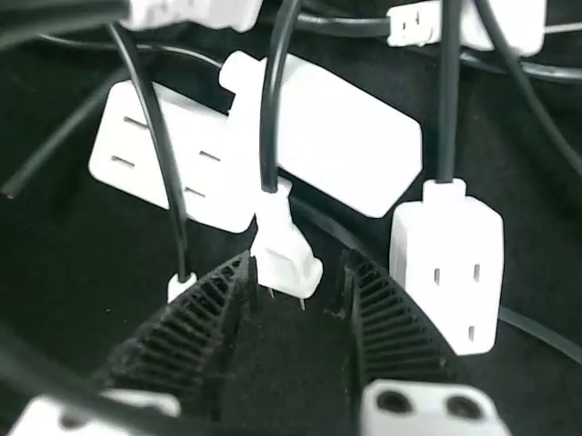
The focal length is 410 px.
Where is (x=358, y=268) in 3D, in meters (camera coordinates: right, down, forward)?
(0.022, 0.017, 0.122)

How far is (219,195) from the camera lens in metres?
0.120

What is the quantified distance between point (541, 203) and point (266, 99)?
9.9 cm

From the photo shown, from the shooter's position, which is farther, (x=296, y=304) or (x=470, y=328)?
(x=296, y=304)

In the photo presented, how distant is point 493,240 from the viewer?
0.119 meters

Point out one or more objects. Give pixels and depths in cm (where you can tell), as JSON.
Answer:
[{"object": "small white plug", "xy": [285, 248], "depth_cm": 12.1}, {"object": "black cord", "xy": [161, 160]}]

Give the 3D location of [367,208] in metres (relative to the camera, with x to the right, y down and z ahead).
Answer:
(0.023, -0.001, 0.116)

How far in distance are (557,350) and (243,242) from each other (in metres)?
0.127

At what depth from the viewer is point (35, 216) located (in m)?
0.145

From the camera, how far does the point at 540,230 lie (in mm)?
140

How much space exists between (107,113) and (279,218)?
0.055 meters

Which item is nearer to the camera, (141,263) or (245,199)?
(245,199)

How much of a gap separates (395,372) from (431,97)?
0.082 meters

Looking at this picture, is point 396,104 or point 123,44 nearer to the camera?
point 123,44

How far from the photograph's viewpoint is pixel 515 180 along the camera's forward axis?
0.134 metres

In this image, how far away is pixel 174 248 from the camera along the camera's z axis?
0.147 m

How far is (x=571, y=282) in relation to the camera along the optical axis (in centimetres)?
14.7

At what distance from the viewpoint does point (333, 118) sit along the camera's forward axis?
106mm
